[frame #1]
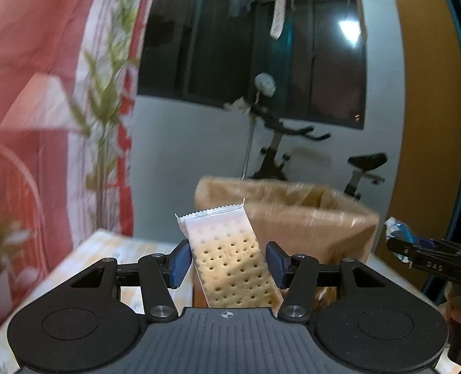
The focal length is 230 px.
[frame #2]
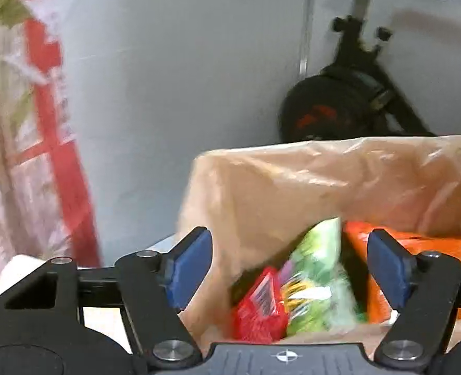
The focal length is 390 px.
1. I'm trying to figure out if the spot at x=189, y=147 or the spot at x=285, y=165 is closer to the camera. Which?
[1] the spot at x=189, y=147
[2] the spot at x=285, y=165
2
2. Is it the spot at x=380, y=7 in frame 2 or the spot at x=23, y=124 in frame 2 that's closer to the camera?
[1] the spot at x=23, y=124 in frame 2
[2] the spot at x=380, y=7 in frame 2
1
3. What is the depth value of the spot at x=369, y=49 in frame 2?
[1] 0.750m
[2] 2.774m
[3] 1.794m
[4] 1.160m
4
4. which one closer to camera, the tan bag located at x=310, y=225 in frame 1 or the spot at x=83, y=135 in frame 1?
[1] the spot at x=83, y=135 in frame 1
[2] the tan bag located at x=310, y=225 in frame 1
2
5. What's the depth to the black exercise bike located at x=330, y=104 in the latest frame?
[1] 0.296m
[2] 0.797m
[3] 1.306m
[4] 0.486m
3
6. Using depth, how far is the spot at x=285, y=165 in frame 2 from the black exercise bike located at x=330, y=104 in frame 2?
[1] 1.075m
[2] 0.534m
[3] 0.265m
1
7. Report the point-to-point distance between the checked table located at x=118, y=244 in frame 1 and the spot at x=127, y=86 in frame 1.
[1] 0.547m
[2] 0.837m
1
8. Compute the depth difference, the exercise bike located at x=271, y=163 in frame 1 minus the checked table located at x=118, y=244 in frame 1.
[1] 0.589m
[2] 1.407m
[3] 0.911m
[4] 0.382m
3
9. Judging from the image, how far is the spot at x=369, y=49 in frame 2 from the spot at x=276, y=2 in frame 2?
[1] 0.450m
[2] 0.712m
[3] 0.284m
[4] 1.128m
1
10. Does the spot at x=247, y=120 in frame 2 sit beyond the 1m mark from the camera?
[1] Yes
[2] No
1
